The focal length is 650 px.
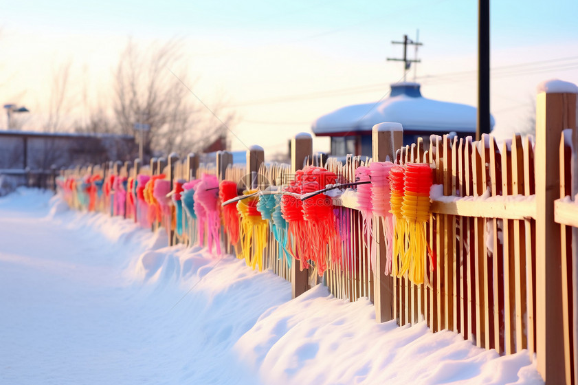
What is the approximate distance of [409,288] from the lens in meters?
4.61

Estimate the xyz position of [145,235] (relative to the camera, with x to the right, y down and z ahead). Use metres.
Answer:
(-2.99, 0.89, 13.51)

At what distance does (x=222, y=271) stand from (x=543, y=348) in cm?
565

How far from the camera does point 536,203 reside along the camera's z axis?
315 centimetres

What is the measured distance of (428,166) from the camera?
4201 millimetres

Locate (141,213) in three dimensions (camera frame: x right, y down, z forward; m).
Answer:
(-3.26, 0.46, 14.38)

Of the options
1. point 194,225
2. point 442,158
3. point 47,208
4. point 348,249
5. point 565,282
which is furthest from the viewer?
point 47,208

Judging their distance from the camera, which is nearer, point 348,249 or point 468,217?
point 468,217

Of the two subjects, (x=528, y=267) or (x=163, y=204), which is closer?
(x=528, y=267)

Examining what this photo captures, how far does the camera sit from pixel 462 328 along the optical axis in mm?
3915

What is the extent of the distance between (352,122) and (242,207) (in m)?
14.1

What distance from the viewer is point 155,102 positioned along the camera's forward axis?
4169 cm

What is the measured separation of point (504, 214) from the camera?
3.42 meters

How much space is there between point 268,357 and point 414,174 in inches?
71.8

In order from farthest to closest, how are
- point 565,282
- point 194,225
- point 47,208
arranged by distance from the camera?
point 47,208 → point 194,225 → point 565,282

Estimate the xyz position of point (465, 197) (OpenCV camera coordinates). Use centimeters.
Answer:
(104, 3, 381)

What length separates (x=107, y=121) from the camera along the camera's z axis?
160ft

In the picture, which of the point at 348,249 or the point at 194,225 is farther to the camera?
the point at 194,225

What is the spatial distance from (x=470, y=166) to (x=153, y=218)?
10.1 meters

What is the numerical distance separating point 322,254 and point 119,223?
11234mm

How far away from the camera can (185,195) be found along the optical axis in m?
9.89

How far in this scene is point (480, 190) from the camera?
376cm

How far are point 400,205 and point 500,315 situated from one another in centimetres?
107
